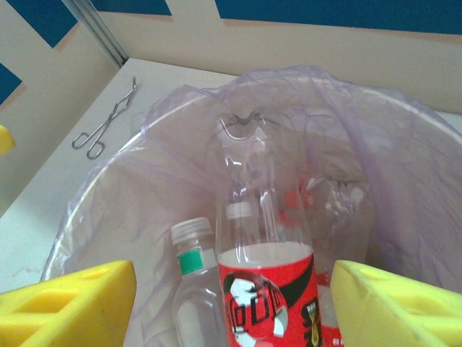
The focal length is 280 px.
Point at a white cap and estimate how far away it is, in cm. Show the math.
Position in the image: (195, 228)
Endpoints: (171, 235), (209, 224)
Apparent span = sqrt((209 - 171)**2 + (235 - 224)**2) = 40 px
True span ~ 3.9 cm
Distance from the camera = focal length * true span / apparent span = 280 * 3.9 / 40 = 27.3 cm
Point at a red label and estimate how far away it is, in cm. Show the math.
Position in the image: (271, 303)
Endpoints: (225, 310), (317, 300)
Apparent span = sqrt((317 - 225)**2 + (310 - 300)**2) = 93 px
True span ~ 6.3 cm
Distance from the camera = focal length * true span / apparent span = 280 * 6.3 / 93 = 19.0 cm
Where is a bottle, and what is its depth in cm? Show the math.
Position in the image: (263, 249)
Endpoints: (216, 236), (307, 226)
Apparent span = sqrt((307 - 216)**2 + (236 - 226)**2) = 92 px
True span ~ 6.5 cm
Distance from the camera = focal length * true span / apparent span = 280 * 6.5 / 92 = 19.8 cm
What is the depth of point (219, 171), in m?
0.211
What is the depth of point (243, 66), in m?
0.630
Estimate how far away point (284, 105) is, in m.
0.203
